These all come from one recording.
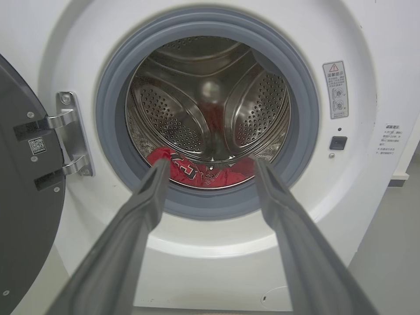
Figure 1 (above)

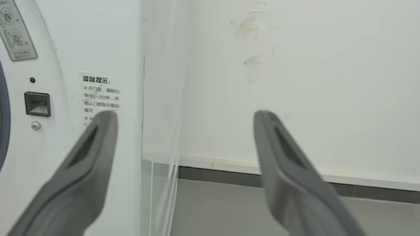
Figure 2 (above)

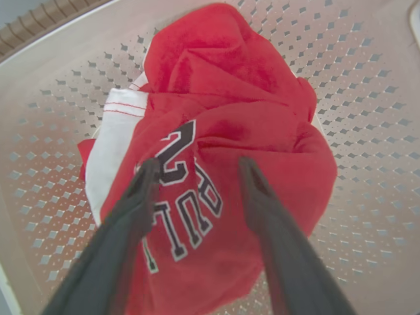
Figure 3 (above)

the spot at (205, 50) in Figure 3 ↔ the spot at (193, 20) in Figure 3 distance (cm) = 2.1
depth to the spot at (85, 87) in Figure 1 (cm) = 31.4
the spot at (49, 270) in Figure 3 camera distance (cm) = 15.9
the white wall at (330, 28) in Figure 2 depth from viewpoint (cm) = 86.9
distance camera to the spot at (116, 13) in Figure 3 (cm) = 13.1
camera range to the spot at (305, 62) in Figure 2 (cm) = 90.6
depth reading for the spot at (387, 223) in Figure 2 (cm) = 95.8
